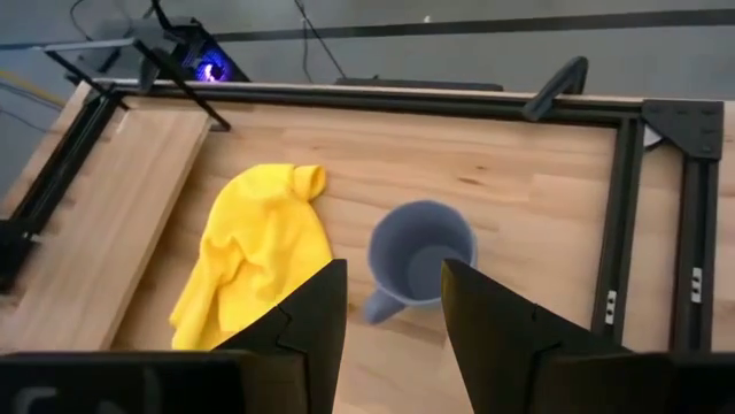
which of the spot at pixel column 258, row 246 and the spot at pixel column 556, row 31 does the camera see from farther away The spot at pixel column 556, row 31.
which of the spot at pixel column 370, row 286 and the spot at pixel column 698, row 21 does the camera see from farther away The spot at pixel column 698, row 21.
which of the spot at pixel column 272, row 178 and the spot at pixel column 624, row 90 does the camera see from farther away The spot at pixel column 624, row 90.
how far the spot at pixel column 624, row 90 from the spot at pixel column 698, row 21 I'd say 0.33 meters.
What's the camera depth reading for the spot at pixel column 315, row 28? It's 1.91 meters away.
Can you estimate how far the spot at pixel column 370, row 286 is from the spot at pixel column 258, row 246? ~0.14 meters
